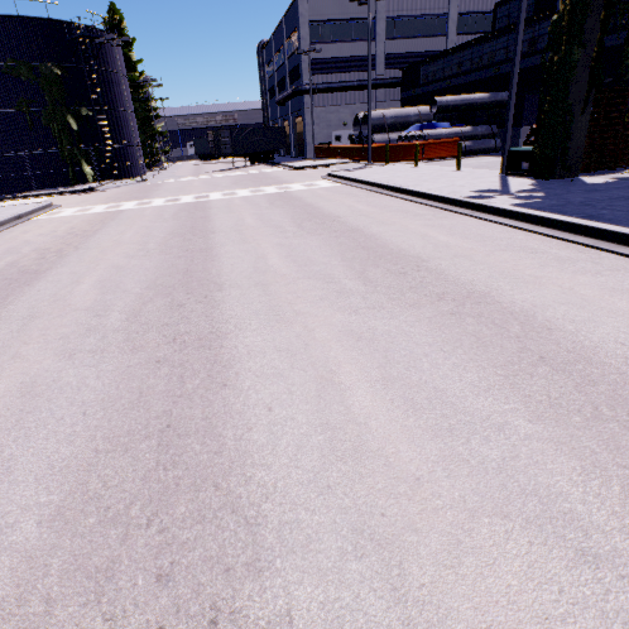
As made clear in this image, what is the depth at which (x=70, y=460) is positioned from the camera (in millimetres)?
3191

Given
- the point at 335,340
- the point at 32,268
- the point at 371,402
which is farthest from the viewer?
the point at 32,268

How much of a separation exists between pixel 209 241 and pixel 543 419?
8.71 metres

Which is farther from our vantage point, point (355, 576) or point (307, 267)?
point (307, 267)

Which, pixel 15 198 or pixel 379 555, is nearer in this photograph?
pixel 379 555

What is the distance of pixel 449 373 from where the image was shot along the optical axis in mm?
4156

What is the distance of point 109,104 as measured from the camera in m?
34.2

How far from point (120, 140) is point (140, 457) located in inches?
1594

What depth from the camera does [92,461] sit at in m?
3.17

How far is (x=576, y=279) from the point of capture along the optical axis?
6.32 meters

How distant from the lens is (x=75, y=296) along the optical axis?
275 inches

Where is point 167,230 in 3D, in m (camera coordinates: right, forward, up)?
(-4.60, 12.18, 2.62)

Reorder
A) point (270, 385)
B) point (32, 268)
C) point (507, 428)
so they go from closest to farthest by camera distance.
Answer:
1. point (507, 428)
2. point (270, 385)
3. point (32, 268)

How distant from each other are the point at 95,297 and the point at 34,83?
110 feet

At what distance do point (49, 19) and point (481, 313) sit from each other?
3947 cm

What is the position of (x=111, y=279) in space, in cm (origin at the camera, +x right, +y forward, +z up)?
(-407, 777, 70)

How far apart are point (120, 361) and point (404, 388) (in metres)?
3.26

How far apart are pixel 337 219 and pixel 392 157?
18.5 m

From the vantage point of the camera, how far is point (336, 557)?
2408 mm

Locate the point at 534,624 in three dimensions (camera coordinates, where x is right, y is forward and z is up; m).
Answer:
(1.06, 2.09, -1.51)

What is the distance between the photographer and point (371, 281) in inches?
267

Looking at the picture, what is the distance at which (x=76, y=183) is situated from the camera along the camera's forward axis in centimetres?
3280

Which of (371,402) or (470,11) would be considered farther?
(470,11)
